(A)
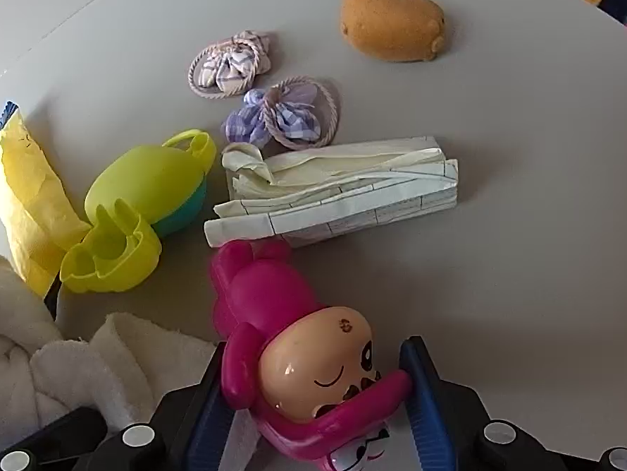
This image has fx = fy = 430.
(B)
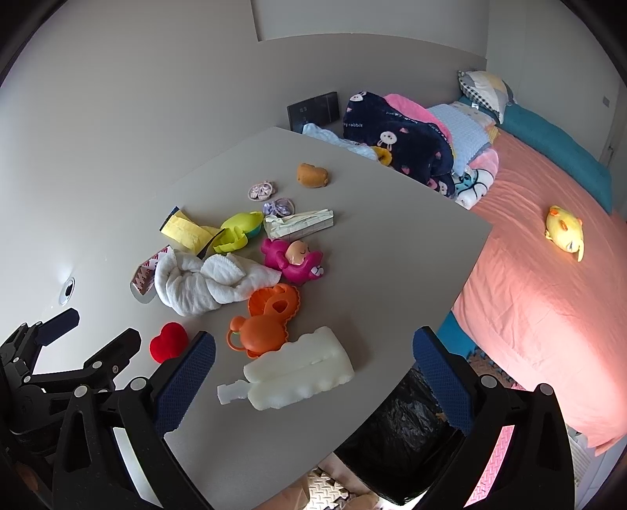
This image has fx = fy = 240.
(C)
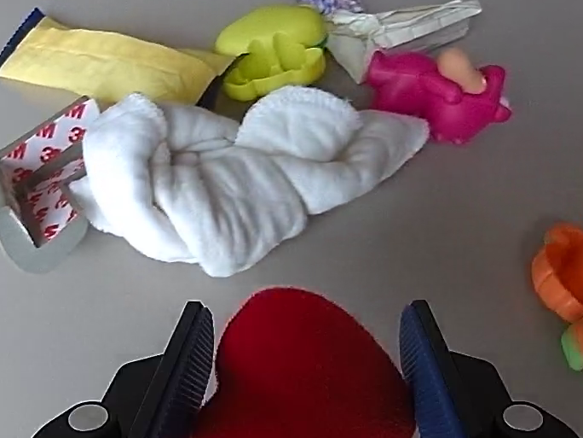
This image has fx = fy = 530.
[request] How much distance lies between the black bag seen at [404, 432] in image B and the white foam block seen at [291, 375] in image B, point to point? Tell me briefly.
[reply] Around 76.7 cm, point to point.
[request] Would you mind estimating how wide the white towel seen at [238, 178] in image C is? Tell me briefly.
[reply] roughly 5.5 cm
